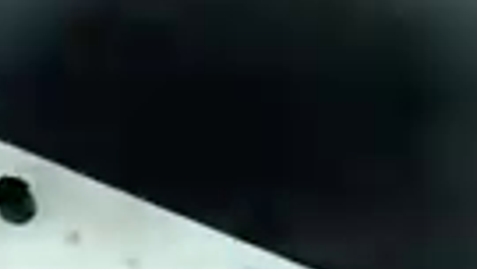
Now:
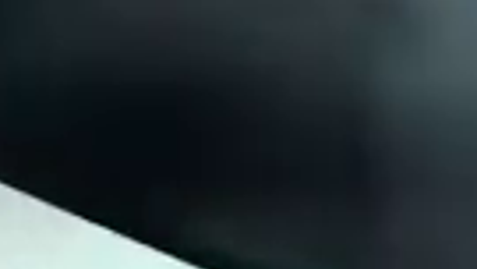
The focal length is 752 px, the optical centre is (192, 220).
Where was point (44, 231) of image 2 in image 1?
[148, 222]
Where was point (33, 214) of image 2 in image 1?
[140, 210]
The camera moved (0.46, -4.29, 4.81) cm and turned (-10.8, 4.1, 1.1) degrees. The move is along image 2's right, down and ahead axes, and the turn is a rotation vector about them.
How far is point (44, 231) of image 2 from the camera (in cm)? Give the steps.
Same point in image 1: (148, 222)
Lens distortion: small
Corrected for the turn = (148, 222) rotated by (10.8, -4.1, -1.1) degrees = (91, 79)
Parallax in y = 79 − 231 = -152 px
Pixels from centre = 79 − 220 = -141 px
Depth = (focal length × move down − pixels from centre × move ahead) / parallax = (752 × (-4.29) − (-141) × 4.81) / (-152) = (-3226.08 − (-678.21)) / (-152) = -2547.87 / (-152) = 16.8 cm
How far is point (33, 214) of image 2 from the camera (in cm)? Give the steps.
Same point in image 1: (140, 210)
Lens distortion: small
Corrected for the turn = (140, 210) rotated by (10.8, -4.1, -1.1) degrees = (82, 67)
Parallax in y = 67 − 214 = -147 px
Pixels from centre = 67 − 220 = -153 px
Depth = (focal length × move down − pixels from centre × move ahead) / parallax = (752 × (-4.29) − (-153) × 4.81) / (-147) = (-3226.08 − (-735.93)) / (-147) = -2490.15 / (-147) = 16.9 cm
